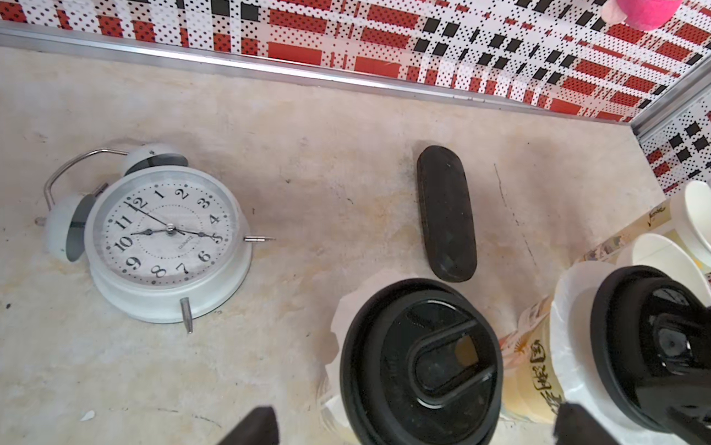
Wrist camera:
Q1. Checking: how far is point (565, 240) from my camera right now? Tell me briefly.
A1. Somewhere near 47.8 centimeters.

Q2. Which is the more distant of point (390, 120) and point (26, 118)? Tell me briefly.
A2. Probably point (390, 120).

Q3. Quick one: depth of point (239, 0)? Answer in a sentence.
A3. It's about 44.6 centimeters away.

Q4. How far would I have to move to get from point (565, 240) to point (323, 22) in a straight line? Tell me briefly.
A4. Just about 42.2 centimeters.

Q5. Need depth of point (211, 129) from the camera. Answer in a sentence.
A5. I'd say 41.6 centimeters.

